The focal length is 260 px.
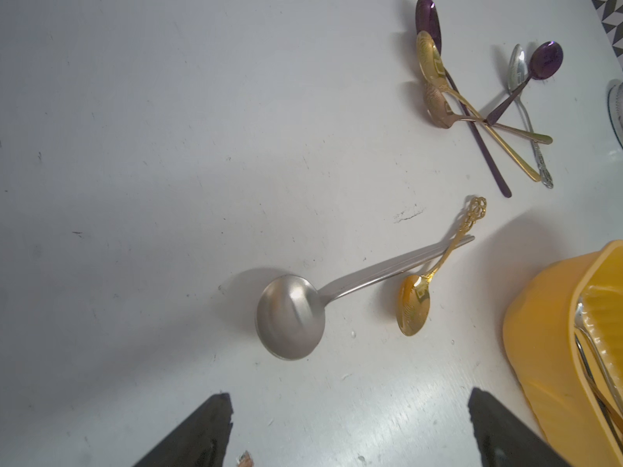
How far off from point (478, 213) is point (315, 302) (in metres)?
0.192

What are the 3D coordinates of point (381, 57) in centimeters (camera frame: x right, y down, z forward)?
(7.2, -16.8, 27.0)

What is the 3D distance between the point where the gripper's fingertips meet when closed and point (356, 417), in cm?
11.0

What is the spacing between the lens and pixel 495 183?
281 millimetres

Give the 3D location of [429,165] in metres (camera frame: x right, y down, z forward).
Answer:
(0.119, -0.063, 0.256)

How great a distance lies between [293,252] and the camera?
193 millimetres

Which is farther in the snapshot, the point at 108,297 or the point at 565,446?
the point at 565,446

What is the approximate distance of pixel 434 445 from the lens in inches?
7.41

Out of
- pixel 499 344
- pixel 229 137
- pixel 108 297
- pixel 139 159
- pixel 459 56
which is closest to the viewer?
pixel 108 297

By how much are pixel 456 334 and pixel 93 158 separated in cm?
29.1

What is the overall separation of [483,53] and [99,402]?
48.7cm

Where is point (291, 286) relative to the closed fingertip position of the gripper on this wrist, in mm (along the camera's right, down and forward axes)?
(-21, -20, 90)

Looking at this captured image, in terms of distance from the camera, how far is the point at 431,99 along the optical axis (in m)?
0.260

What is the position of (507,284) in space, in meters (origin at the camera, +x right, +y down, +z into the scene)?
(0.201, 0.049, 0.250)

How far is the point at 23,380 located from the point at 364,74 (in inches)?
12.27

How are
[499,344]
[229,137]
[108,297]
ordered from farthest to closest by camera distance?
[499,344] > [229,137] > [108,297]

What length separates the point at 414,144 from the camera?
0.840 feet

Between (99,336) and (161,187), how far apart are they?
87 mm

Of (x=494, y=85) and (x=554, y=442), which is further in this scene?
(x=494, y=85)

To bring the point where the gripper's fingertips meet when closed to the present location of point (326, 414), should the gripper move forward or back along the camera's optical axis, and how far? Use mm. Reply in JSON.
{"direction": "forward", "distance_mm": 79}

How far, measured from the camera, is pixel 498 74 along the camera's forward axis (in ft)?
1.089

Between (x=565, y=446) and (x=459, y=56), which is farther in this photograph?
(x=459, y=56)

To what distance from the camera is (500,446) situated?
0.214 feet

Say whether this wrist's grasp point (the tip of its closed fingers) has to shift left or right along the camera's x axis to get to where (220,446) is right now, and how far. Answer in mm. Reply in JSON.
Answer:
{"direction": "left", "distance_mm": 37}

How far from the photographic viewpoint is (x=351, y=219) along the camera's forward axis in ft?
0.703

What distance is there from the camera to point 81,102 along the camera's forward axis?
6.98 inches

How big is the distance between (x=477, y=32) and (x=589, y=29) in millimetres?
345
